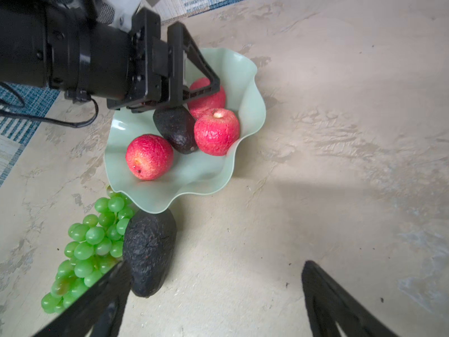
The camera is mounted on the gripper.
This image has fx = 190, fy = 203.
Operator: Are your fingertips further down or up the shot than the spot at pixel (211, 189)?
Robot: Down
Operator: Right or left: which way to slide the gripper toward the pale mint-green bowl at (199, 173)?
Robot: Left
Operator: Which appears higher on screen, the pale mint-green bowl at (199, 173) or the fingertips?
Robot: The pale mint-green bowl at (199, 173)
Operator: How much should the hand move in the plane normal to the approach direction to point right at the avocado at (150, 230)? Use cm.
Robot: 6.6 centimeters to the left and 5.7 centimeters down
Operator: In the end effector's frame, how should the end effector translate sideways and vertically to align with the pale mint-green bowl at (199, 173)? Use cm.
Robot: 2.0 centimeters to the left and 3.9 centimeters down
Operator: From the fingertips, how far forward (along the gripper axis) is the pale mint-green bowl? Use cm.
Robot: 16.8 centimeters
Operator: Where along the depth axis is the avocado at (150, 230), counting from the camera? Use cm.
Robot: 19.6 centimeters
